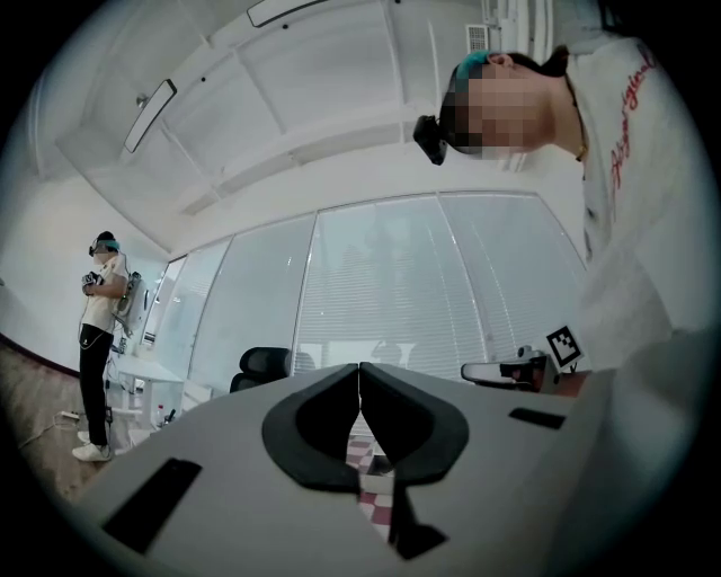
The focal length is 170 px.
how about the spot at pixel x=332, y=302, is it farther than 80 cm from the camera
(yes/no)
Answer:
Yes.
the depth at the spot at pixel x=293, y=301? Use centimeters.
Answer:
111.4
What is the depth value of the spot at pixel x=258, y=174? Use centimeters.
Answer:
211.2
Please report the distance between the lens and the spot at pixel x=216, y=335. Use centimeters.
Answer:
112.8
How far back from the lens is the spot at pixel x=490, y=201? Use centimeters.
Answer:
117.4
